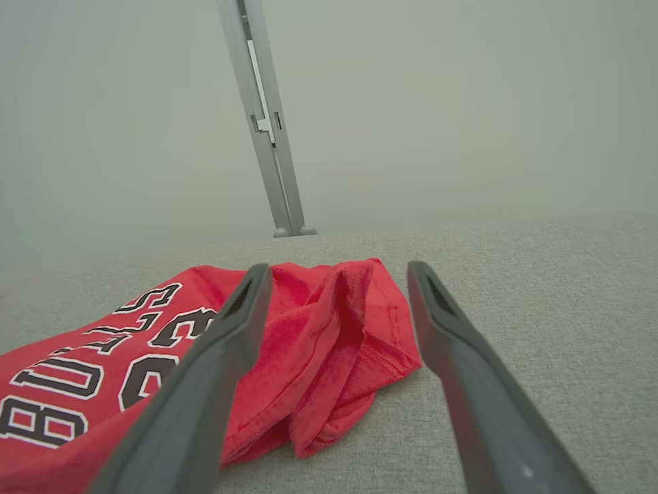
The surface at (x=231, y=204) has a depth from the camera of 31 inches.
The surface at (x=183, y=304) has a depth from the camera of 11 inches.
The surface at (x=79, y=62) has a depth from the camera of 27 inches.
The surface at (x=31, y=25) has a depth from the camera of 25 inches.
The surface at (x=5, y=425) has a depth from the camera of 8 inches.
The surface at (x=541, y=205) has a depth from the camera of 28 inches.
